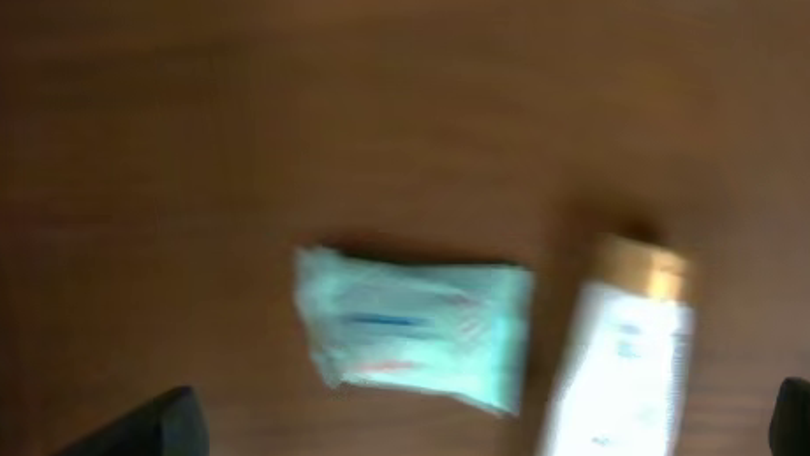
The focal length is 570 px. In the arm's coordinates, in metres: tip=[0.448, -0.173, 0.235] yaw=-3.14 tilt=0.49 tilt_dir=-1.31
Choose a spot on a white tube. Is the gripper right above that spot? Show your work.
White tube: pixel (618, 395)
Going straight down, the gripper lands at: (548, 277)
Gap right in the image ≈ 0.038 m
Gap up in the image ≈ -0.056 m
Image right, in the arm's axes = (cos(yaw), sin(yaw)) = (cos(-3.14), sin(-3.14)) = (-1.000, -0.002)
Image up, in the arm's axes = (-sin(yaw), cos(yaw)) = (0.002, -1.000)
Move = gap right · image right + gap up · image up = 0.038 · (-1.000, -0.002) + (-0.056) · (0.002, -1.000) = (-0.038, 0.056) m
Target = tip + move = (0.448, -0.173) + (-0.038, 0.056) = (0.410, -0.117) m
Length of the move = √((-0.038)² + 0.056²) = 0.068 m
Lined up (within 0.02 m)? 0.068 ≥ 0.02, so no
